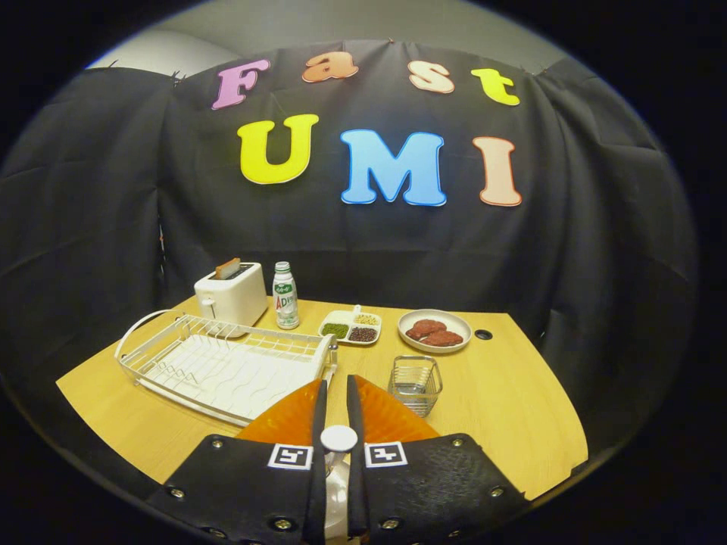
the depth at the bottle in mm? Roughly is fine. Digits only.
600
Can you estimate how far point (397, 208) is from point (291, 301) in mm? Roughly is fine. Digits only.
478
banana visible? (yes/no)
No.
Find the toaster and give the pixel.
(232, 297)
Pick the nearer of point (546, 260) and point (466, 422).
point (466, 422)
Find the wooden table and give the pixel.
(516, 409)
